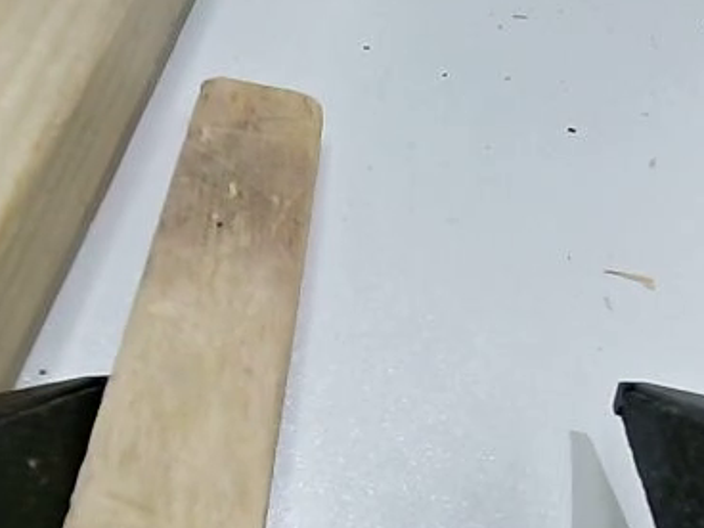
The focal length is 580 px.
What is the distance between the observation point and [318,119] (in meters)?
0.125

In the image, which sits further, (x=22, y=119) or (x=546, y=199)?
(x=546, y=199)

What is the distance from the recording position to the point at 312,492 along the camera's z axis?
0.306ft

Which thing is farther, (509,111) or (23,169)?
(509,111)

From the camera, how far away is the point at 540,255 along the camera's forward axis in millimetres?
128

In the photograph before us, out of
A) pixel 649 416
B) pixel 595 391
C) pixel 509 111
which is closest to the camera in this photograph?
pixel 649 416

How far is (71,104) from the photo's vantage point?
10.7cm

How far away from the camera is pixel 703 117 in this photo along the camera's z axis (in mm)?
164

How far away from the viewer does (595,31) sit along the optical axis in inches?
7.02

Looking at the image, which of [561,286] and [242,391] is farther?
[561,286]

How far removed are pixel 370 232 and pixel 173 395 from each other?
0.057 meters

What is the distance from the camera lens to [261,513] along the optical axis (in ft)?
0.253

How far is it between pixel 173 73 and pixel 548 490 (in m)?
0.122

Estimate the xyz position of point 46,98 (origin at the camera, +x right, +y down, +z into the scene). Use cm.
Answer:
(-5.1, -2.7, 10.5)

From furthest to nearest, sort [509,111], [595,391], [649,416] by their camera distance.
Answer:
[509,111]
[595,391]
[649,416]

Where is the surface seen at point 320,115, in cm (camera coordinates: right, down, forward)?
(-0.6, -3.0, 12.7)

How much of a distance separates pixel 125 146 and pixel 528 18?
0.117m

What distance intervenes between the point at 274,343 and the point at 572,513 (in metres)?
0.061

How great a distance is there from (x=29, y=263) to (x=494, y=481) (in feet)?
0.285

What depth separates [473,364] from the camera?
11.1cm

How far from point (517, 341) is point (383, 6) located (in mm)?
102

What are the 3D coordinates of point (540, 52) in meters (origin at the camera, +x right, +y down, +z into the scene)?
(0.052, -0.057, 0.169)

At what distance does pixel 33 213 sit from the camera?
0.321 ft
